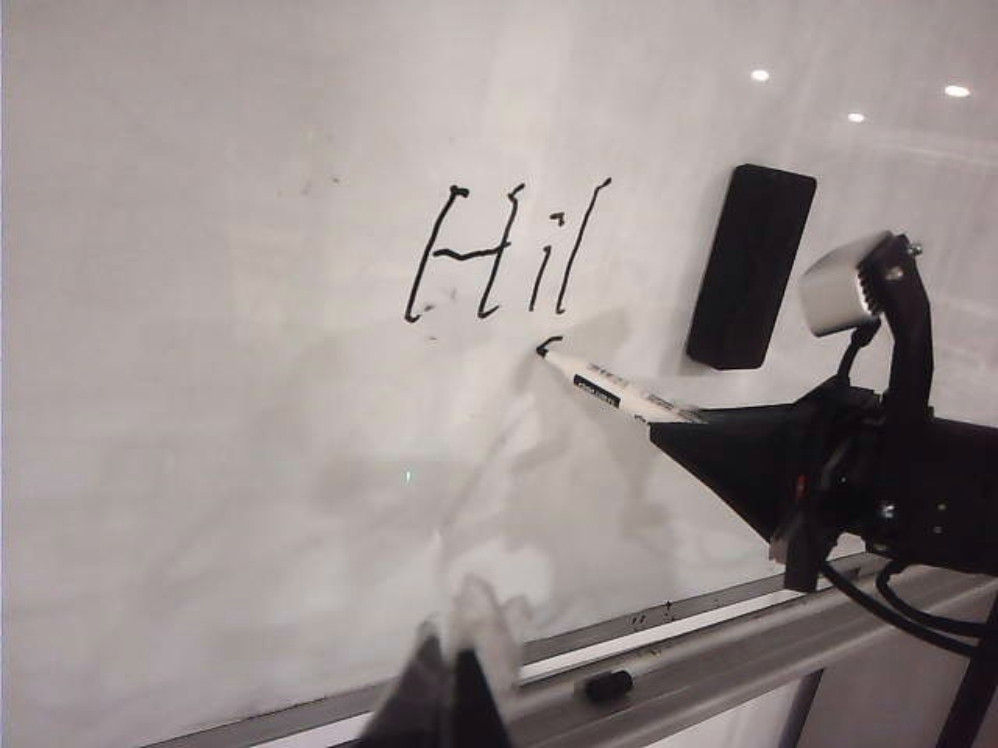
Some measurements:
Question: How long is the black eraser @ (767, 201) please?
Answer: 12.3 cm

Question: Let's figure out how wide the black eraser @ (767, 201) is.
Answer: 5.1 cm

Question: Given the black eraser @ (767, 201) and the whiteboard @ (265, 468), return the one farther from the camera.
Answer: the black eraser

